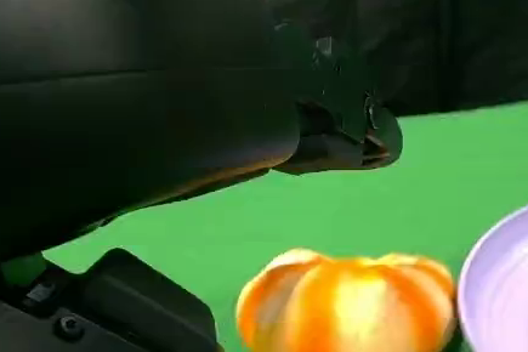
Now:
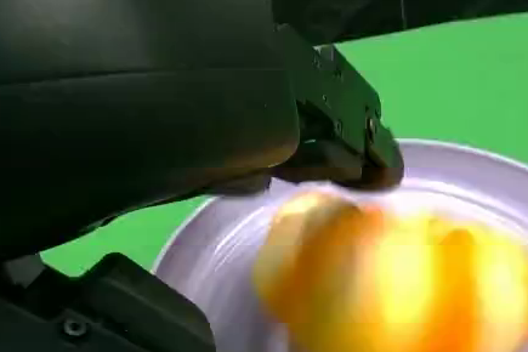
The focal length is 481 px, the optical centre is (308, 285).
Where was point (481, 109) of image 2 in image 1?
out of view
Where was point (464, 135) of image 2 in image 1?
out of view
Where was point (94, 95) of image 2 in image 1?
on the gripper
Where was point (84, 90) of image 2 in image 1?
on the gripper
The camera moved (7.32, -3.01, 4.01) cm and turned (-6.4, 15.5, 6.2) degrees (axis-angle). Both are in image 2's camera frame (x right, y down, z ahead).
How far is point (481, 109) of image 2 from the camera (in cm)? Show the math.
Match in image 1: out of view, so can't triangulate
Estimated depth: about 30.9 cm
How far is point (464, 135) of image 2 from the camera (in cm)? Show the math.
Match in image 1: out of view, so can't triangulate
Estimated depth: about 29.0 cm
